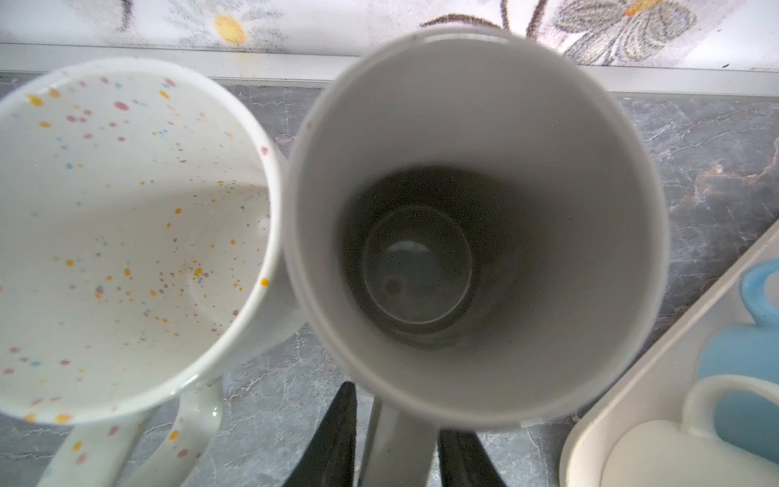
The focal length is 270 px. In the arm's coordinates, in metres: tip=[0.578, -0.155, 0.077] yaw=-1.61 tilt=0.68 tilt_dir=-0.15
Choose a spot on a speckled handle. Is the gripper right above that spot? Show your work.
Speckled handle: pixel (87, 464)
Spot straight below the gripper: (386, 359)
Offset right in the picture ≈ -0.082 m
Offset up in the picture ≈ -0.008 m
Picture right, in the arm's axes = (cos(yaw), sin(yaw)) = (cos(-1.61), sin(-1.61)) = (-0.039, -0.999)
Picture up, in the arm's axes = (-sin(yaw), cos(yaw)) = (0.999, -0.039)
Move = offset right * picture right + offset up * picture up = -0.082 * (-0.039, -0.999) + (-0.008) * (0.999, -0.039) = (-0.005, 0.082) m
Goal = tip + move = (0.578, -0.155) + (-0.005, 0.082) = (0.573, -0.073) m
Length of the move = sqrt((-0.005)^2 + 0.082^2) = 0.082 m
Lined up (within 0.02 m)? 0.082 >= 0.02, so no
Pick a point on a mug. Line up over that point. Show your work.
Mug: pixel (112, 295)
Spot straight below the gripper: (386, 359)
Offset right in the picture ≈ -0.107 m
Offset up in the picture ≈ 0.033 m
Picture right, in the arm's axes = (cos(yaw), sin(yaw)) = (cos(-1.61), sin(-1.61)) = (-0.039, -0.999)
Picture up, in the arm's axes = (-sin(yaw), cos(yaw)) = (0.999, -0.039)
Move = offset right * picture right + offset up * picture up = -0.107 * (-0.039, -0.999) + 0.033 * (0.999, -0.039) = (0.037, 0.106) m
Goal = tip + move = (0.578, -0.155) + (0.037, 0.106) = (0.615, -0.049) m
Length of the move = sqrt(0.037^2 + 0.106^2) = 0.112 m
Lined up before the move (within 0.02 m)? 0.112 >= 0.02, so no
